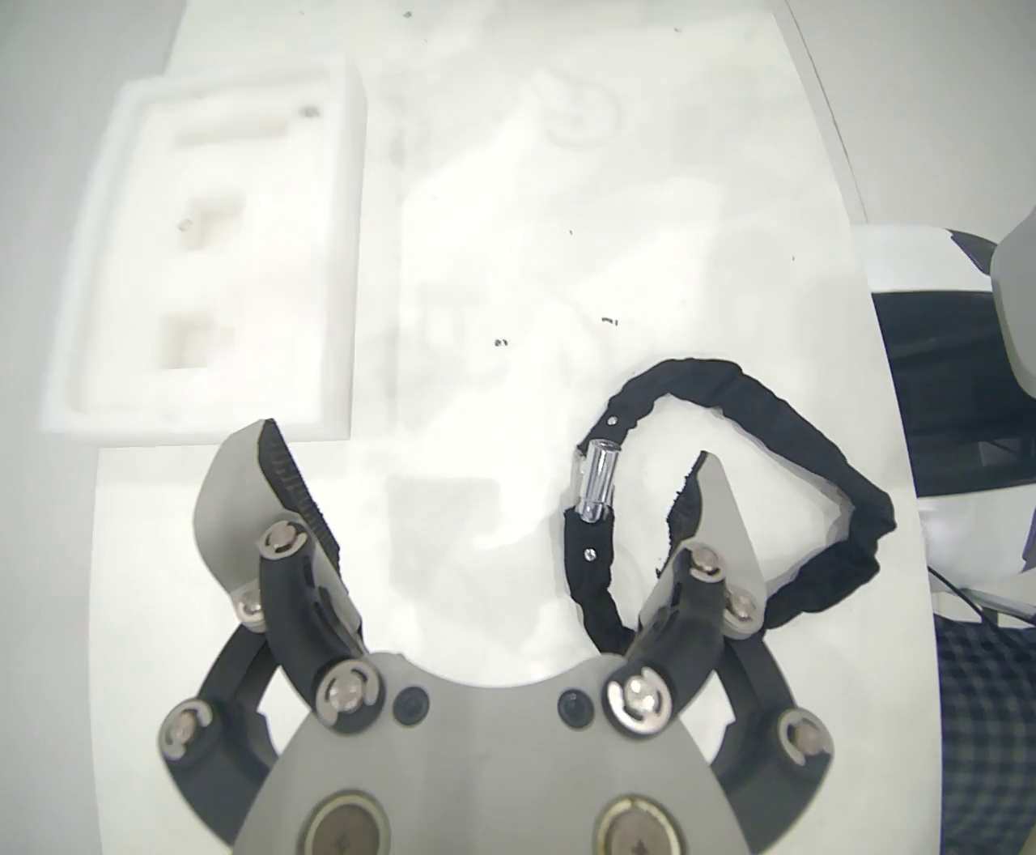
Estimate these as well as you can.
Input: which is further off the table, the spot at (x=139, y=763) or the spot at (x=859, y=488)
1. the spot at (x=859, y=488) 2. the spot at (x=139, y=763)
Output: 1
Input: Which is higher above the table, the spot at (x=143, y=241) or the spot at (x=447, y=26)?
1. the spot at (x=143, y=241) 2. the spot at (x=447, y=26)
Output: 1
